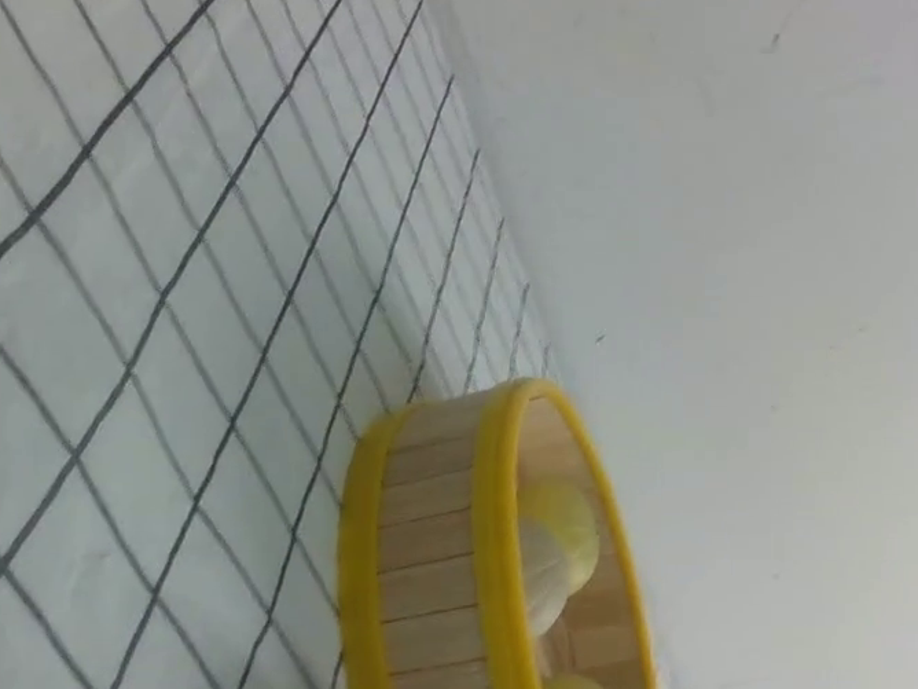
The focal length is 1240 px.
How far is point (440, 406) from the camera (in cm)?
48.8
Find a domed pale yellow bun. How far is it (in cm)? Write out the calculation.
Location: (551, 499)
Edges: (536, 482), (594, 571)
Size in pixels = √((594 - 536)² + (571 - 482)²) = 106 px
Actual size ≈ 5.0 cm
Distance = focal length · actual size / size in pixels = 1240 · 5.0 / 106 = 58.5 cm
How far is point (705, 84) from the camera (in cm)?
70.6
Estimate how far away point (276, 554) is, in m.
0.400
